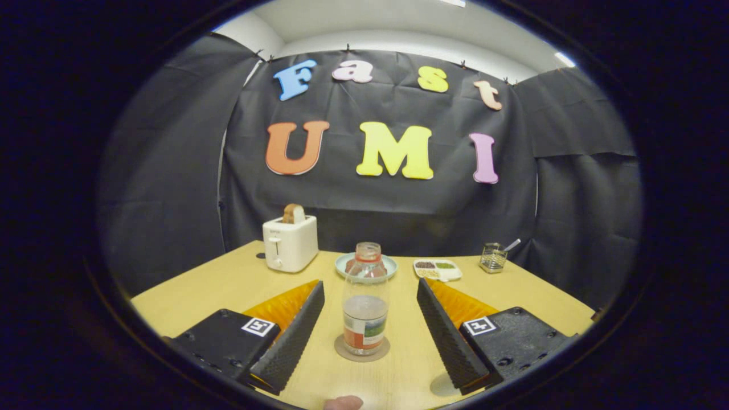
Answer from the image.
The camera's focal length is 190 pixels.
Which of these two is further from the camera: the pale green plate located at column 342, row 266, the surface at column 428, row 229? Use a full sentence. Of the pale green plate located at column 342, row 266 and the surface at column 428, row 229, the more distant from the viewpoint is the surface at column 428, row 229.
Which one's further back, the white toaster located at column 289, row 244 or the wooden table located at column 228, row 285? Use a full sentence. Between the white toaster located at column 289, row 244 and the wooden table located at column 228, row 285, the object deeper in the scene is the white toaster.
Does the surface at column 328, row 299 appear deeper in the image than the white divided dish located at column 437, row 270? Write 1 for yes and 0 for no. 0
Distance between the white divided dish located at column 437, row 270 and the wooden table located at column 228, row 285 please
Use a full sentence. The distance of the white divided dish located at column 437, row 270 from the wooden table located at column 228, row 285 is about 60.9 cm.
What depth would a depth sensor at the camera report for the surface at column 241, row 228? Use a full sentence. The surface at column 241, row 228 has a depth from the camera of 77.9 cm.
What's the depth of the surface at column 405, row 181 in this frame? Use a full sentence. From the lens, the surface at column 405, row 181 is about 79.8 cm away.
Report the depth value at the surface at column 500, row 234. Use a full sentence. The surface at column 500, row 234 appears at a camera distance of 83.1 cm.
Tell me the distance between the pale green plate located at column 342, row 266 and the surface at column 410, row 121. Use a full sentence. The distance separating the pale green plate located at column 342, row 266 and the surface at column 410, row 121 is roughly 81.6 cm.
